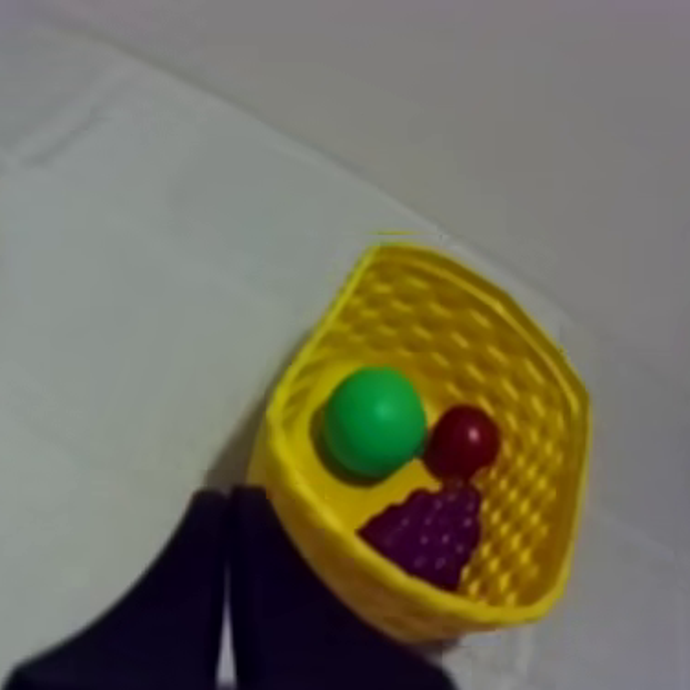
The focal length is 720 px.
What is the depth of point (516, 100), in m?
0.56
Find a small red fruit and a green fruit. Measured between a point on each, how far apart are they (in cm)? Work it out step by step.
Small red fruit: at (463, 441), depth ≈ 44.1 cm
Green fruit: at (373, 422), depth ≈ 41.3 cm
Offset across the image ≈ 6.6 cm
Depth offset = 44.1 − 41.3 = 2.8 cm
Distance = √(offset across the image² + depth offset²) = √(6.6² + 2.8²) = 7.2 cm
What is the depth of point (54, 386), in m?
0.40
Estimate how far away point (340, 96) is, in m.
0.60
